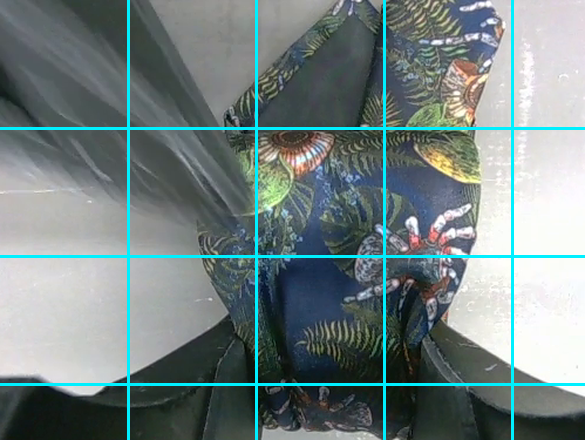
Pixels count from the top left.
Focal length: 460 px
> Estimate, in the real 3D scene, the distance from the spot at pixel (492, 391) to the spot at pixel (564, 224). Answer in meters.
About 0.099 m apart.
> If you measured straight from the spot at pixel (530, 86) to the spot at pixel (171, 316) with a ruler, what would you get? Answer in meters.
My estimate is 0.143 m.
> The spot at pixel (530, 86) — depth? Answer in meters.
It's 0.140 m away.
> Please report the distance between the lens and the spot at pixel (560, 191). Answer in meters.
The camera is 0.141 m from the spot at pixel (560, 191).
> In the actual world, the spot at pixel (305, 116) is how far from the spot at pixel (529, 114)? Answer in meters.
I get 0.071 m.
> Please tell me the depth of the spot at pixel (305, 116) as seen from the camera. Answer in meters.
The camera is 0.144 m from the spot at pixel (305, 116).
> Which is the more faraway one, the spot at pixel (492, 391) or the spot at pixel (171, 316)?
The spot at pixel (171, 316) sits farther back.
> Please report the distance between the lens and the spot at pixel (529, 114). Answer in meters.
0.141 m or so.
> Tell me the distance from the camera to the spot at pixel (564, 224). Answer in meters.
Depth: 0.142 m.
